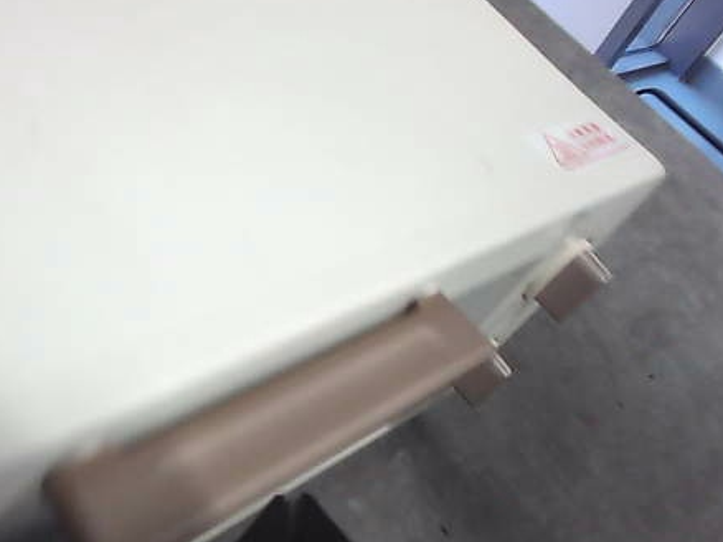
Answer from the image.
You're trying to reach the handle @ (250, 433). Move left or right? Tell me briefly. I'd say left.
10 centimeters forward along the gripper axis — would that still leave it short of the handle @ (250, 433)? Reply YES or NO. NO
